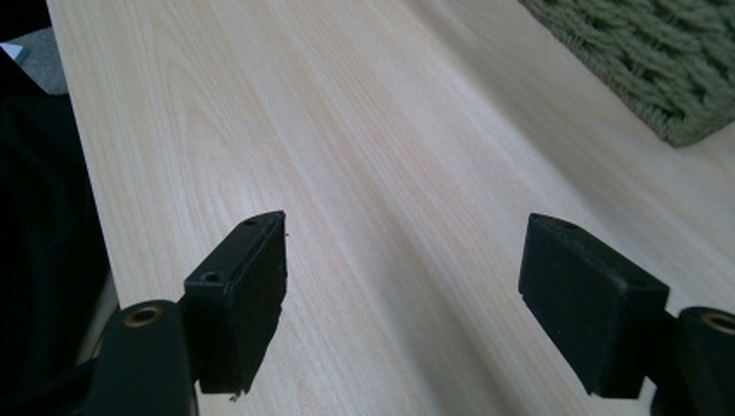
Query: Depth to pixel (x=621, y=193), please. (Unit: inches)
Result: The depth is 5.8 in.
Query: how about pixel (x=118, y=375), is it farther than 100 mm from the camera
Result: no
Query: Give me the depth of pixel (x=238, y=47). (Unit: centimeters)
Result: Estimated at 22.0 cm.
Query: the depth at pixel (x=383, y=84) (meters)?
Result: 0.189 m or so.
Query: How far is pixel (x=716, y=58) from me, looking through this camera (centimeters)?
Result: I'd say 11.6 cm.
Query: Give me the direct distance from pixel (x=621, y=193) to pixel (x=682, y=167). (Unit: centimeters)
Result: 2.4 cm or so.
